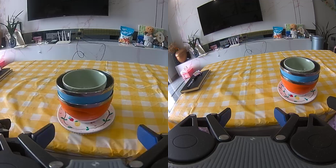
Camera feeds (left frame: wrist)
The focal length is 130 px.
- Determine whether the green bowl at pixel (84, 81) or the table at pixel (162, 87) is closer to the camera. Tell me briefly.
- The green bowl.
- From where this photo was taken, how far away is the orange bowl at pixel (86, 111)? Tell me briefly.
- 27.6 cm, roughly.
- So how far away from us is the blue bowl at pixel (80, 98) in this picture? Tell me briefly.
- I'd say 26.2 cm.
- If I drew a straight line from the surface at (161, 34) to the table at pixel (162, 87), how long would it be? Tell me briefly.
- Close to 162.3 cm.
